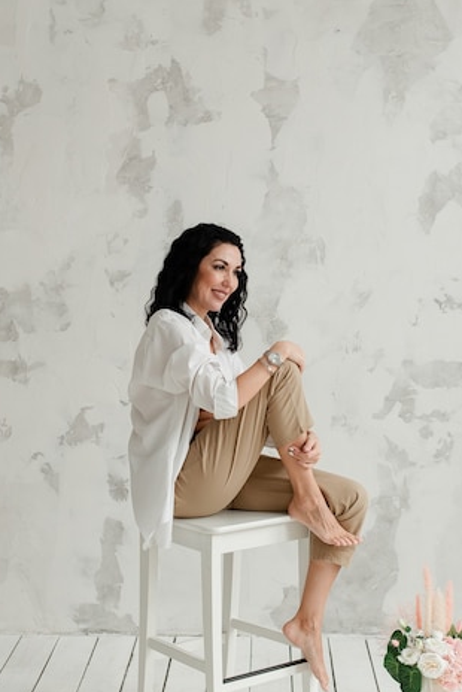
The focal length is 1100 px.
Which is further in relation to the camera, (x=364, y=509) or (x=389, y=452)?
(x=389, y=452)

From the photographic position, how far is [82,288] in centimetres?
341

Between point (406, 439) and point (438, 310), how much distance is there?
1.35ft

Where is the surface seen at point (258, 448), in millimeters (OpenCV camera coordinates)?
(64, 238, 2558)

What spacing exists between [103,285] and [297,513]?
1191 millimetres

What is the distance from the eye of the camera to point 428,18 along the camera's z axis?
336cm

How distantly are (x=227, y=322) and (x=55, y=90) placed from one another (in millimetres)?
1004

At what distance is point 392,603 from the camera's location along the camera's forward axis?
3.44 meters

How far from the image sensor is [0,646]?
131 inches

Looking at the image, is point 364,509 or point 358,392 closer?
point 364,509

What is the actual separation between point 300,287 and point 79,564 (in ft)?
3.63

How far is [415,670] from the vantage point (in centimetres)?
255

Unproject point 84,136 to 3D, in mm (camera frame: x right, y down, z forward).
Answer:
(-451, -643, 3395)

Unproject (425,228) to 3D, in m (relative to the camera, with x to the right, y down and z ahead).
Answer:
(0.60, -0.36, 3.39)

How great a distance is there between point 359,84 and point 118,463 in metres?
1.39

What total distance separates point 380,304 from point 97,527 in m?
1.12

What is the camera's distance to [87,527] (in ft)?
11.3

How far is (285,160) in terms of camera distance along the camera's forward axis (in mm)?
3382

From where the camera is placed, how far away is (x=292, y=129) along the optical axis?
338cm

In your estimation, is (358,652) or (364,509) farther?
(358,652)

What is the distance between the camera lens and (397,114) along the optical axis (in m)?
3.37
